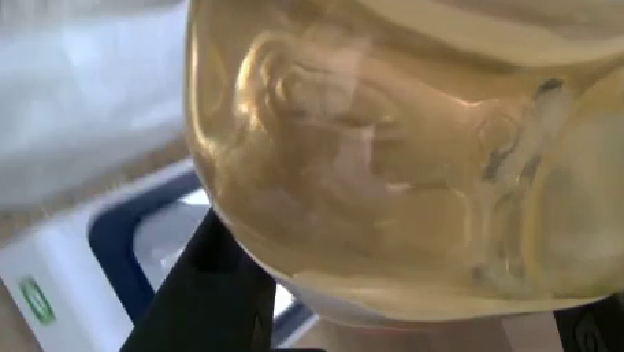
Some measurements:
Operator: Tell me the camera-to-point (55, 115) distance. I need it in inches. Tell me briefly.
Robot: Its depth is about 5.4 inches.
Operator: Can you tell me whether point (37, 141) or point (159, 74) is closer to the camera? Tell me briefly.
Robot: Point (37, 141) is closer to the camera.
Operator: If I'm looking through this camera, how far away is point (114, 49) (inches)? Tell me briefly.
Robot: About 6.1 inches.
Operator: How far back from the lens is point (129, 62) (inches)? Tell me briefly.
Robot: 6.2 inches.
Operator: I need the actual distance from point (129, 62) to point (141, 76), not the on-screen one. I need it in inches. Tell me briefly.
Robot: About 0.2 inches apart.
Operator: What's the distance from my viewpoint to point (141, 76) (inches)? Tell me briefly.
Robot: Estimated at 6.3 inches.
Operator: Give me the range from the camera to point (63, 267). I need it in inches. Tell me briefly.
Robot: Point (63, 267) sits about 5.9 inches away.
